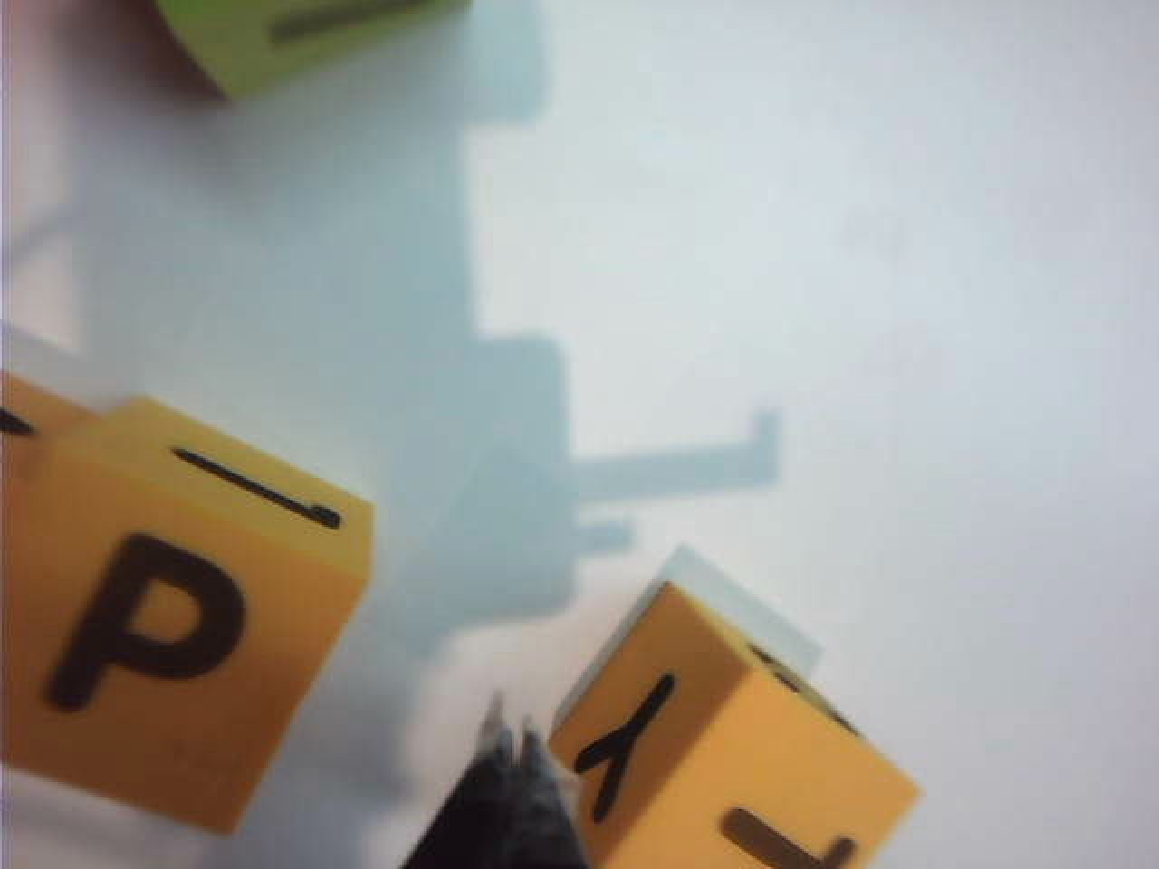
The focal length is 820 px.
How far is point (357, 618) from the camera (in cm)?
18.7
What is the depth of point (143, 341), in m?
0.165
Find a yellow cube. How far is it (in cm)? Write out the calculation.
Location: (187, 571)
Endpoints: (61, 779), (220, 434)
Size in the image = sqrt((220 - 61)^2 + (779 - 434)^2) = 380 px
Real size ≈ 6.5 cm
Distance = focal length * real size / size in the image = 820 * 6.5 / 380 = 14.0 cm
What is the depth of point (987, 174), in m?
0.201
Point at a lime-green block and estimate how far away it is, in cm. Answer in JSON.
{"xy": [247, 44], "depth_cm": 12.9}
